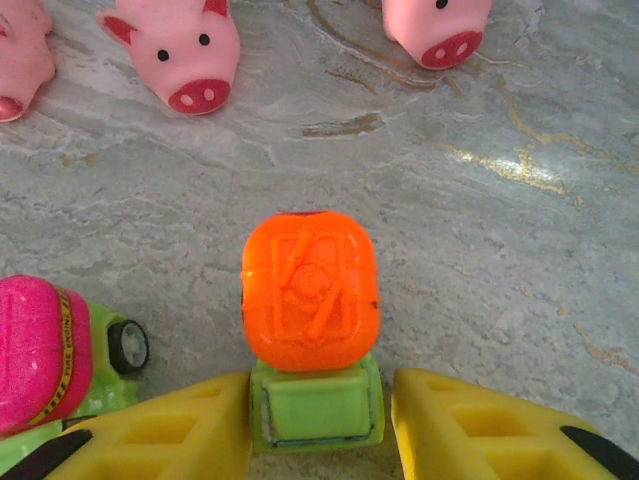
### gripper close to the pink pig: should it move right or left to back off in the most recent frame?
Left.

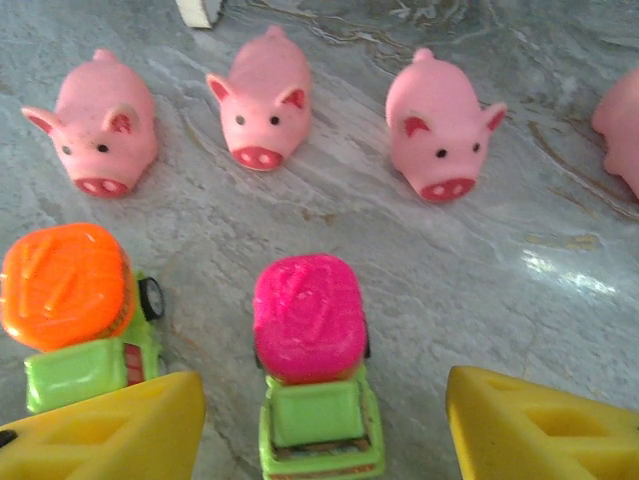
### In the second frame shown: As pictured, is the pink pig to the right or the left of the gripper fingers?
Right.

